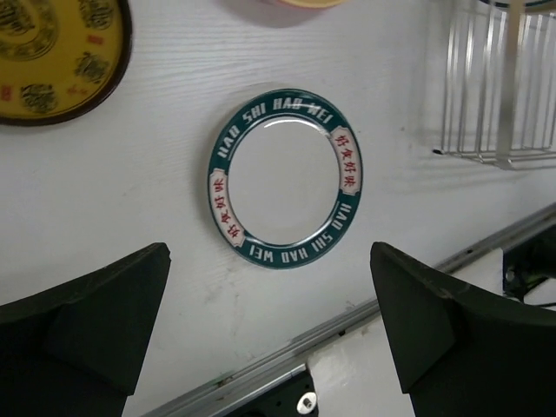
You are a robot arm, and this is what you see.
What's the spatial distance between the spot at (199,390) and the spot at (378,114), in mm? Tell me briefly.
Roughly 363 millimeters.
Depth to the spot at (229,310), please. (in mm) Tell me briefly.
347 millimeters.
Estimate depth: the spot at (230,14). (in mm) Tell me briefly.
About 298 millimeters.
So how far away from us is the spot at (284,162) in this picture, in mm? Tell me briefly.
It's 344 millimeters away.
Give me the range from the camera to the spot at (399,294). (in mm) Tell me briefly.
About 117 millimeters from the camera.
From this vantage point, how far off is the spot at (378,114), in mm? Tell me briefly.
Close to 401 millimeters.
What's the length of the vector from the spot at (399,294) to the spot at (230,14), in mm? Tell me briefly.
I get 286 millimeters.
